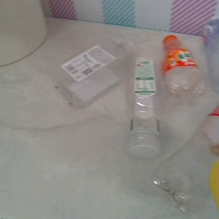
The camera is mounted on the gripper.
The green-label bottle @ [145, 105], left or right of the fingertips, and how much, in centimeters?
right 7.1 cm
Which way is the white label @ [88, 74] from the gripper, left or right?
left
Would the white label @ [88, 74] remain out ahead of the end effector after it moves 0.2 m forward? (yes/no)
yes
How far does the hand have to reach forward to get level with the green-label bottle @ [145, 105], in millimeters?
209 mm
